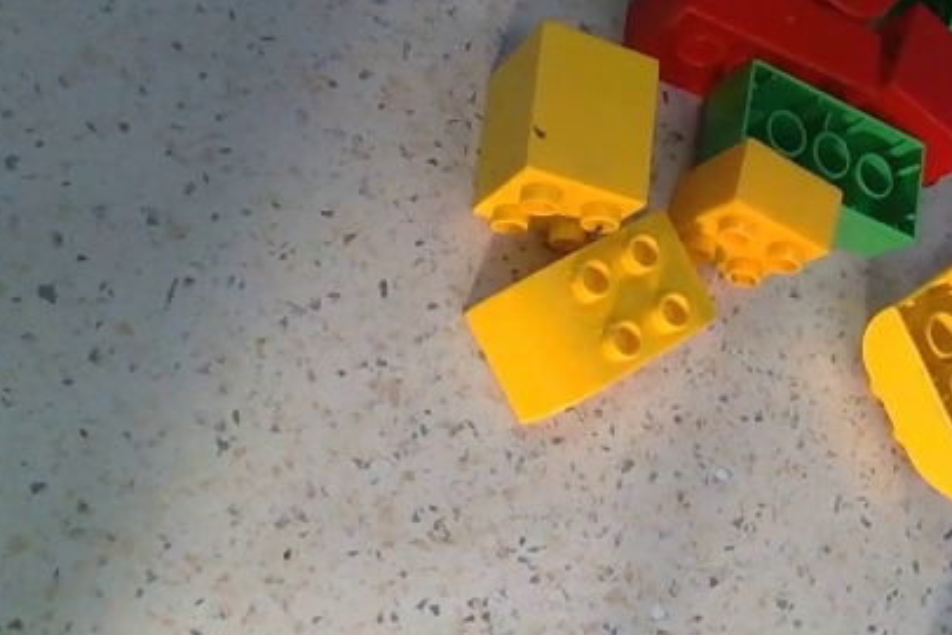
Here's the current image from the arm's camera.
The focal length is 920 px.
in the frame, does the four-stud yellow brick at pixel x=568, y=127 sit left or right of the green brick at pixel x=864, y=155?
Left
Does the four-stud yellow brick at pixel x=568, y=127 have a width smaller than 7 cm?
Yes
